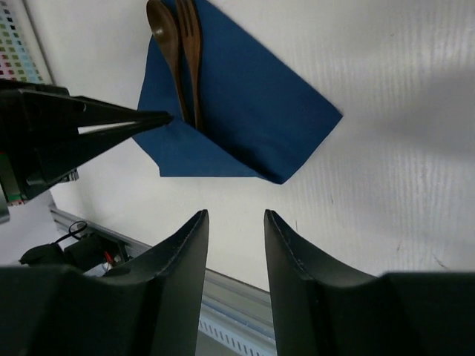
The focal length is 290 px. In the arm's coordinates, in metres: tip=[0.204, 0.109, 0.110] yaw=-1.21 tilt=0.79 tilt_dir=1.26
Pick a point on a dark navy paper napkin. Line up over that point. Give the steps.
Dark navy paper napkin: at (266, 119)
Where the gripper would land: (326, 153)
Gap right in the image ≈ -0.053 m
Gap up in the image ≈ 0.022 m
Image right, in the arm's axes = (cos(yaw), sin(yaw)) = (cos(-1.21), sin(-1.21)) = (0.353, -0.936)
Image up, in the arm's axes = (-sin(yaw), cos(yaw)) = (0.936, 0.353)
Move = gap right * image right + gap up * image up = -0.053 * (0.353, -0.936) + 0.022 * (0.936, 0.353) = (0.002, 0.057) m
Target = tip + move = (0.204, 0.109) + (0.002, 0.057) = (0.206, 0.166) m
Length of the move = sqrt(0.002^2 + 0.057^2) = 0.057 m
Lined up to begin with (within 0.02 m)? 0.057 >= 0.02, so no
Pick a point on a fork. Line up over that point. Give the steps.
Fork: at (188, 20)
Where the gripper would land: (326, 153)
Gap right in the image ≈ -0.130 m
Gap up in the image ≈ 0.098 m
Image right, in the arm's axes = (cos(yaw), sin(yaw)) = (cos(-1.21), sin(-1.21)) = (0.353, -0.936)
Image up, in the arm's axes = (-sin(yaw), cos(yaw)) = (0.936, 0.353)
Move = gap right * image right + gap up * image up = -0.130 * (0.353, -0.936) + 0.098 * (0.936, 0.353) = (0.046, 0.156) m
Target = tip + move = (0.204, 0.109) + (0.046, 0.156) = (0.250, 0.265) m
Length of the move = sqrt(0.046^2 + 0.156^2) = 0.163 m
Lined up to begin with (within 0.02 m)? 0.163 >= 0.02, so no
